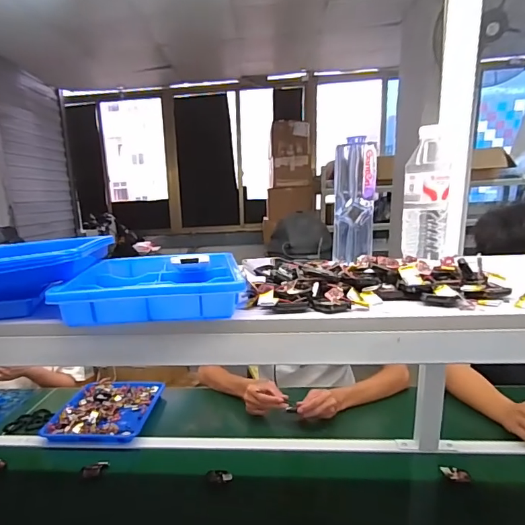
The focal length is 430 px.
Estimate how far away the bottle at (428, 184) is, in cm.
75.6
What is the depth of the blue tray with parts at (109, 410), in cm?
113.9
